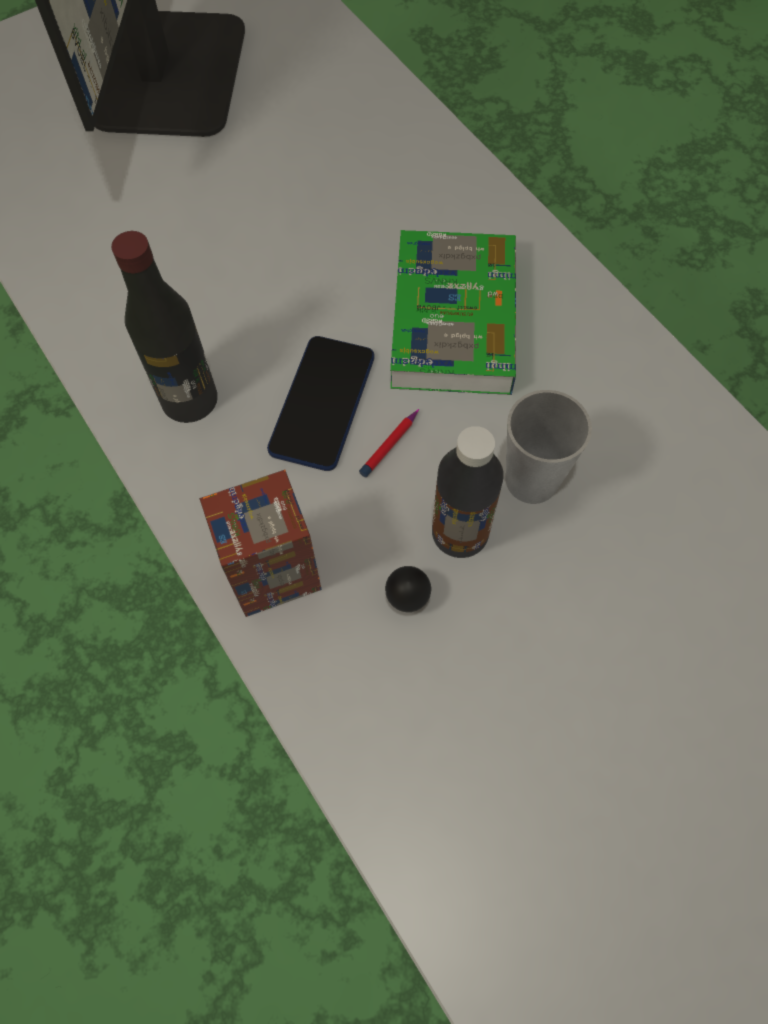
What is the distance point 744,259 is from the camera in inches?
71.86

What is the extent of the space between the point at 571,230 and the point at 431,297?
1.061 m

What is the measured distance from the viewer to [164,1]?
119.1 cm

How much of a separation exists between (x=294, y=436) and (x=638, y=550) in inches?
14.13

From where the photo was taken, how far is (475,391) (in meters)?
0.920

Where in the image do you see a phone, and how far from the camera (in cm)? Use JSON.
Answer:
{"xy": [321, 403], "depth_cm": 90.7}

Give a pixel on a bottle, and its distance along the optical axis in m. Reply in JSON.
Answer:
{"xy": [467, 494], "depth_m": 0.725}

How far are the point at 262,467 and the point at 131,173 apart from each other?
0.442 meters

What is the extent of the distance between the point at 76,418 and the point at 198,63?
764mm

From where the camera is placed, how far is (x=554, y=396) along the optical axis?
0.797m

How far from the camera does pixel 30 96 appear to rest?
111.5cm

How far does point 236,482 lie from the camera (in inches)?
34.57

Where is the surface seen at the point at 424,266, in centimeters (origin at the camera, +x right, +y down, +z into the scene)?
(4.4, -26.7, 95.0)

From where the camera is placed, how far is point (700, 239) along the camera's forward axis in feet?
6.066

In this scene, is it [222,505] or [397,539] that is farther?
[397,539]

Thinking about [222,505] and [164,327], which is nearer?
[222,505]

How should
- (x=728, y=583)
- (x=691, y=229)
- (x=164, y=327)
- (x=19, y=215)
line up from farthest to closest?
(x=691, y=229)
(x=19, y=215)
(x=728, y=583)
(x=164, y=327)

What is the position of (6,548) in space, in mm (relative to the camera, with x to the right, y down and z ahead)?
(-674, 65, 1561)

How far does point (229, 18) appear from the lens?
1.160 m
